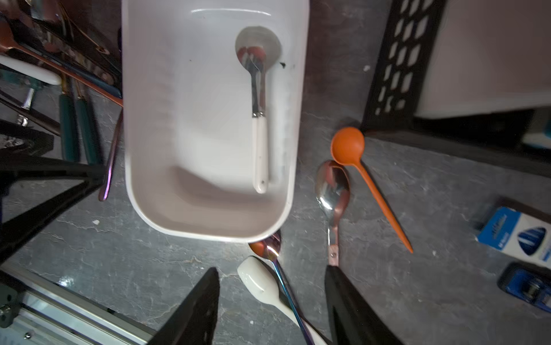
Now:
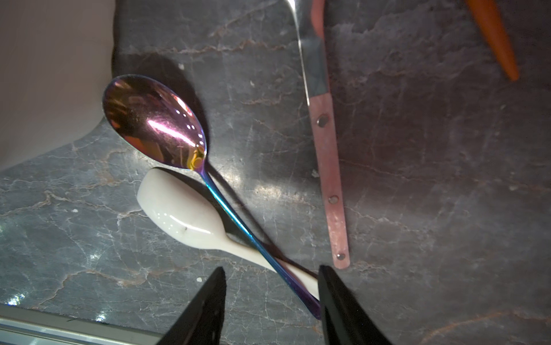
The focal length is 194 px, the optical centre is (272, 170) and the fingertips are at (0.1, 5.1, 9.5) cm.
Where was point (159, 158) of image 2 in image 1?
[257, 252]
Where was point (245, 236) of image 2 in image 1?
[287, 300]
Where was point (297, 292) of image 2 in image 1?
[307, 341]
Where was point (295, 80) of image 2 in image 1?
[323, 234]
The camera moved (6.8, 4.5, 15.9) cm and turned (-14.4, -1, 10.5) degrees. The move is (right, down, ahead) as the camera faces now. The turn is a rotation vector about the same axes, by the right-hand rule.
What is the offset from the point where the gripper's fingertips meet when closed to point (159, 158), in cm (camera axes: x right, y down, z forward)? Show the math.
Same point in image 1: (257, 252)
Lens distortion: small
With the camera's turn undone = (257, 252) rotated by (14.4, 1, -10.5) degrees = (271, 200)
Parallax in x = 271 - 159 = 112 px
Pixels from centre = 271 - 272 = -1 px
Depth = (focal length * move right - pixels from centre * move ahead) / parallax = (194 * 6.8 - (-1) * 15.9) / 112 = (1319.2 - (-15.9)) / 112 = 1335.1 / 112 = 11.9 cm
Right of the camera = (x - centre x) * depth / focal length = (159 - 272) * 11.9 / 194 = -6.9 cm
Down from the camera = (y - centre y) * depth / focal length = (158 - 170) * 11.9 / 194 = -0.7 cm
From the fingertips = (right, down, depth) - fingertips = (-6.9, -0.7, 11.9) - (0.1, 5.1, 9.5) = (-7.0, -5.8, 2.4) cm
Between the fingers? no
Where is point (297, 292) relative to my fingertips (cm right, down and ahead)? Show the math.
Same point in image 1: (307, 341)
Lens distortion: small
With the camera's turn undone = (307, 341) rotated by (14.4, 1, -10.5) degrees = (327, 262)
Parallax in x = 327 - 297 = 30 px
Pixels from centre = 327 - 272 = 55 px
Depth = (focal length * move right - pixels from centre * move ahead) / parallax = (194 * 6.8 - 55 * 15.9) / 30 = (1319.2 - 874.5) / 30 = 444.7 / 30 = 14.8 cm
Right of the camera ≈ 1.9 cm
Down from the camera ≈ 8.7 cm
From the fingertips = (right, down, depth) - fingertips = (1.9, 8.7, 14.8) - (0.1, 5.1, 9.5) = (1.8, 3.6, 5.3) cm
Between the fingers? no
